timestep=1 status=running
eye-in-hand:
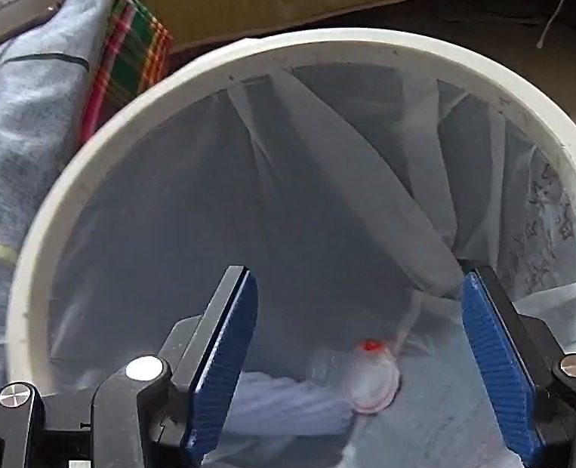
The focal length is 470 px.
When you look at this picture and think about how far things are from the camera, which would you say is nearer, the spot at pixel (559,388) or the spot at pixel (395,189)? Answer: the spot at pixel (559,388)
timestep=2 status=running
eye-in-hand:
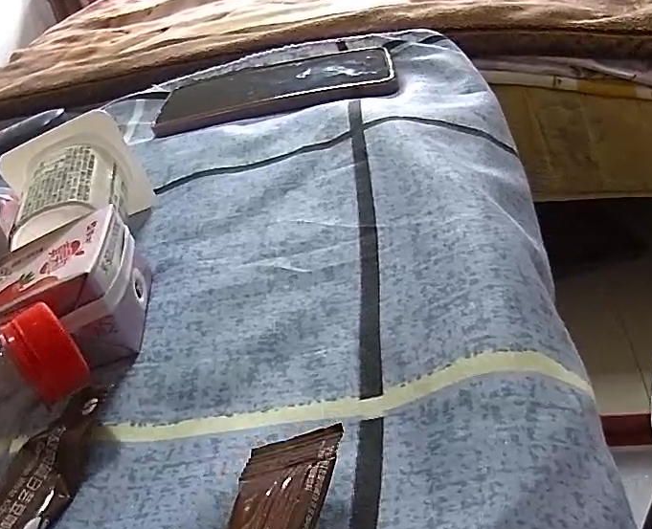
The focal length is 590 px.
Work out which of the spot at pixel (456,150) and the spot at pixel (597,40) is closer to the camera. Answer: the spot at pixel (456,150)
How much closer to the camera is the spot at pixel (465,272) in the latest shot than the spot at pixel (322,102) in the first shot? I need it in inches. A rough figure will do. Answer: 2 inches
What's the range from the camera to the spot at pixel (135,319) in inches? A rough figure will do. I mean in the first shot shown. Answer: 9 inches
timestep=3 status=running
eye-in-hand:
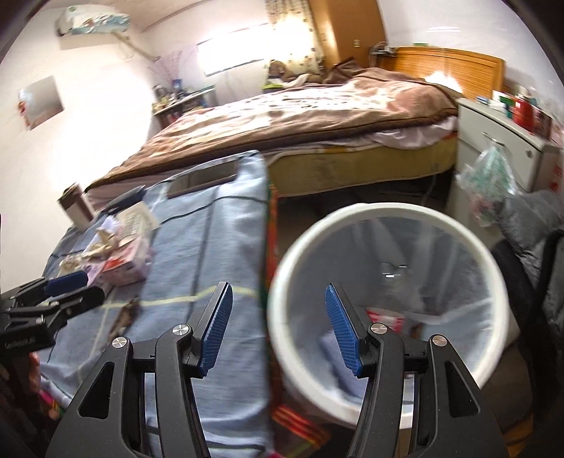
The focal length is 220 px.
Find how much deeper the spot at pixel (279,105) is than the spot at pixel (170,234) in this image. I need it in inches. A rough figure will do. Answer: 35 inches
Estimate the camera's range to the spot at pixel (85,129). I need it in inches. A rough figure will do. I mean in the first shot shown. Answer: 12 inches
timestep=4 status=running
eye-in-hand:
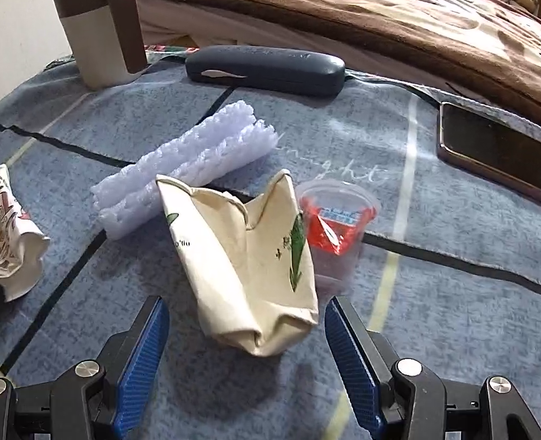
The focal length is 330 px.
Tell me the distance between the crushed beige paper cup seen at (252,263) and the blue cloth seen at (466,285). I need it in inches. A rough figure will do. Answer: 4 inches
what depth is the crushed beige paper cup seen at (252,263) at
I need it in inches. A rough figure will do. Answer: 5 inches
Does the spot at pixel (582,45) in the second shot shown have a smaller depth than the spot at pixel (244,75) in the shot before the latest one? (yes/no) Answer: yes
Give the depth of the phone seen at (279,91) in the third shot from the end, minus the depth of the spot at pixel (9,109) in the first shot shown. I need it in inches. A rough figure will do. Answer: 5 inches
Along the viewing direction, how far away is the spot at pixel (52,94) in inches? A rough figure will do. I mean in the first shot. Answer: 11 inches
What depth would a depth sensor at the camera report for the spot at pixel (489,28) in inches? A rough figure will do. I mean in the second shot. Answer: 27 inches
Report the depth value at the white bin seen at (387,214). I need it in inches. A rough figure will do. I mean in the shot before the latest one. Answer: 9 inches
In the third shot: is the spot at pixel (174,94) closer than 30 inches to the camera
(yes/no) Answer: no
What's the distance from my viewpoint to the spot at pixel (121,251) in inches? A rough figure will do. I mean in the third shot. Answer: 10 inches
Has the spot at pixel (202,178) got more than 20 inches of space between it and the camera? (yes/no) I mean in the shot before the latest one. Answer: no
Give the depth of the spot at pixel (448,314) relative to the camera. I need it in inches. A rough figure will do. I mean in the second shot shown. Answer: 7 inches
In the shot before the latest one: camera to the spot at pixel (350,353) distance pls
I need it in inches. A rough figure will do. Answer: 3 inches
